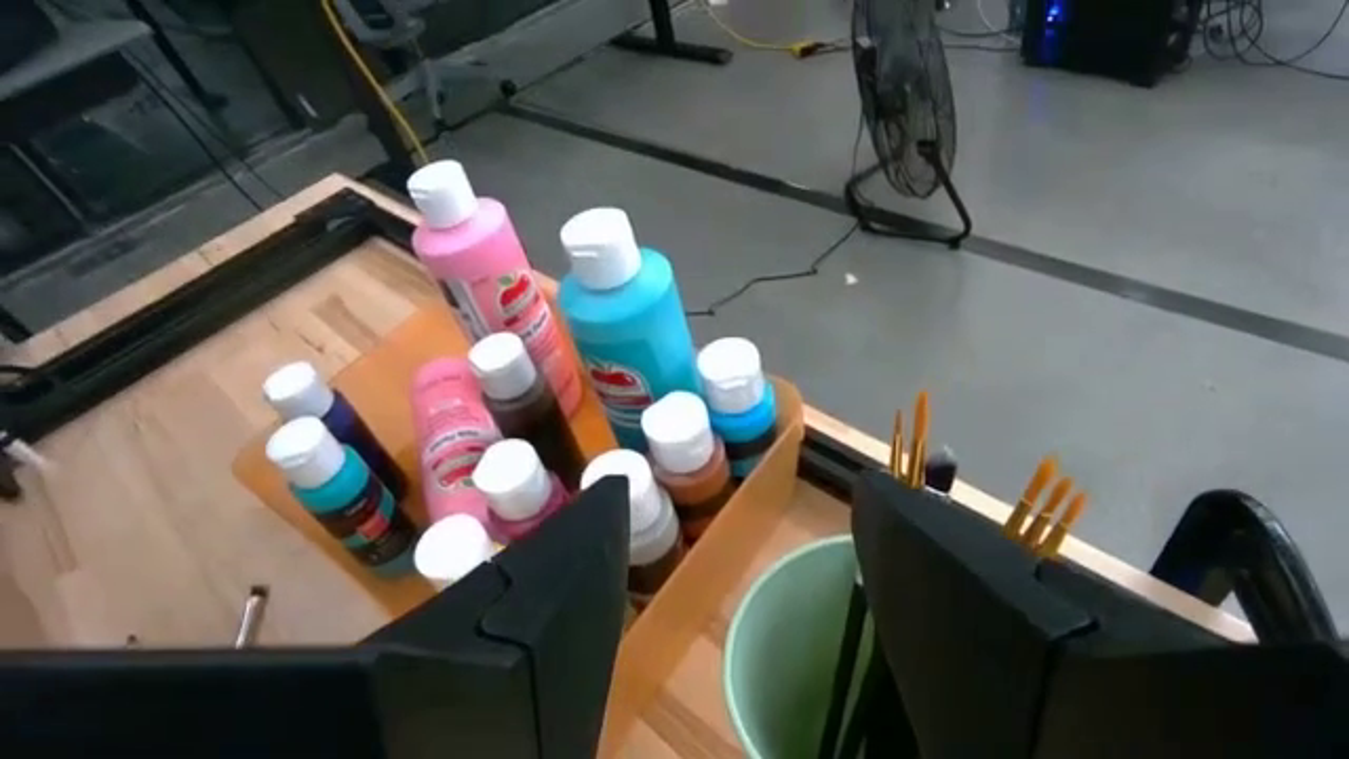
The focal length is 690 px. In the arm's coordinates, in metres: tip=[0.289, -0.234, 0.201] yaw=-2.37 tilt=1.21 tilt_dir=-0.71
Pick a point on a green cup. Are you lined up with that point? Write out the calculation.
Green cup: at (785, 635)
Going straight down, the gripper lands: below the picture
Gap right in the picture ≈ -0.008 m
Gap up in the picture ≈ 0.039 m
Picture right, in the arm's axes = (cos(yaw), sin(yaw)) = (cos(-2.37), sin(-2.37)) = (-0.717, -0.697)
Picture up, in the arm's axes = (-sin(yaw), cos(yaw)) = (0.697, -0.717)
Move = gap right × picture right + gap up × picture up = -0.008 × (-0.717, -0.697) + 0.039 × (0.697, -0.717) = (0.033, -0.022) m
New position = tip + move = (0.289, -0.234) + (0.033, -0.022) = (0.322, -0.256) m
Length of the move = √(0.033² + (-0.022)²) = 0.040 m
Lined up (within 0.02 m)? 0.040 ≥ 0.02, so no
